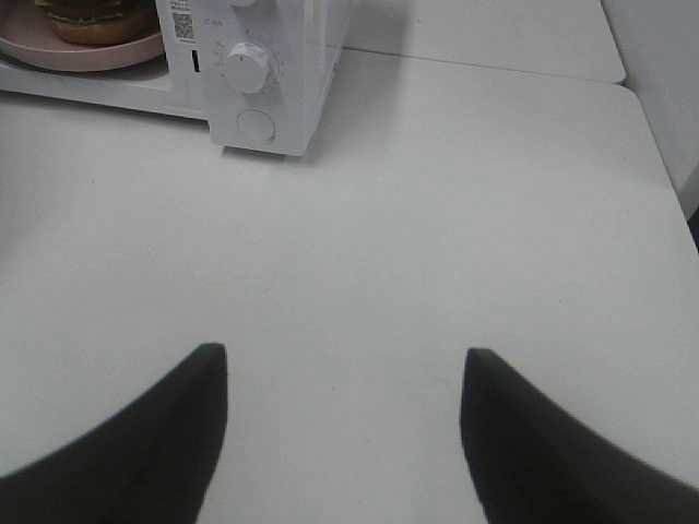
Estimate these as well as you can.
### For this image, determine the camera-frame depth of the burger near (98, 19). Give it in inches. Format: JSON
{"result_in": 19}

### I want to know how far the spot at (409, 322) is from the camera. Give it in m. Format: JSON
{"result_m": 0.41}

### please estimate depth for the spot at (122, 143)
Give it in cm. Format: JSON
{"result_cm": 53}

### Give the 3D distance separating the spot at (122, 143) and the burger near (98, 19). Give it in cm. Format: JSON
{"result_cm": 11}

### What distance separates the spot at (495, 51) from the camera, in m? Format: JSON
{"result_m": 0.68}

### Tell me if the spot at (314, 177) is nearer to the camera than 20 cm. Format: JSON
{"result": false}

